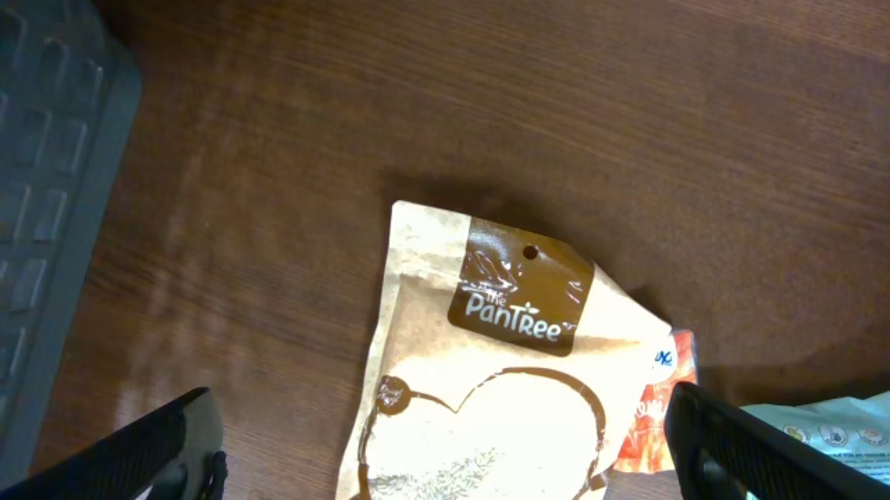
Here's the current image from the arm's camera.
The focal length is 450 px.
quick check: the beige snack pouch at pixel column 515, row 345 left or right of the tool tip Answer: In the photo, the beige snack pouch at pixel column 515, row 345 is found to the right of the gripper.
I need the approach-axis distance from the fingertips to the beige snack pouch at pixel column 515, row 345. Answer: The approach depth from the fingertips to the beige snack pouch at pixel column 515, row 345 is about 0.127 meters.
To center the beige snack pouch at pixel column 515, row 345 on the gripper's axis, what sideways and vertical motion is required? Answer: The alignment correction needed for the beige snack pouch at pixel column 515, row 345 in gripper coordinates is 0.038 meters right and 0.082 meters down.
